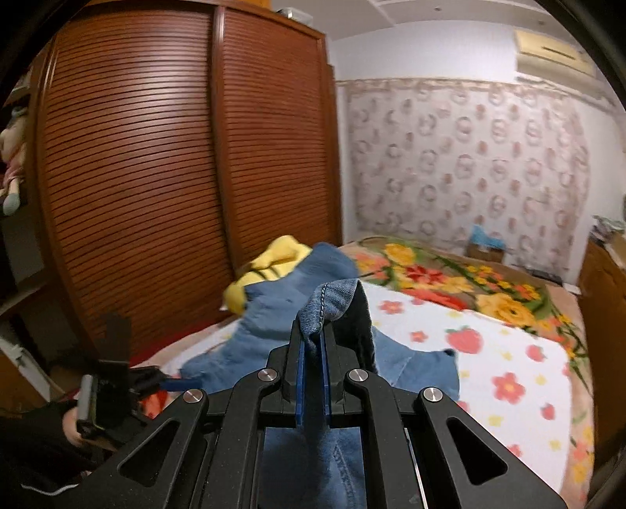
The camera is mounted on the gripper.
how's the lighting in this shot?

indoor light, bright enough to see

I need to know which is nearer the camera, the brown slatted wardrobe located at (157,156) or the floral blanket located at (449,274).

the brown slatted wardrobe

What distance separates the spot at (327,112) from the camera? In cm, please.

118.1 cm

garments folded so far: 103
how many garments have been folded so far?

103 garments have been folded so far.

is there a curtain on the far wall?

yes, a patterned curtain hangs on the far wall.

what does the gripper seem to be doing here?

picking up or handling denim clothing

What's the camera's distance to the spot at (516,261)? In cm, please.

144.5 cm

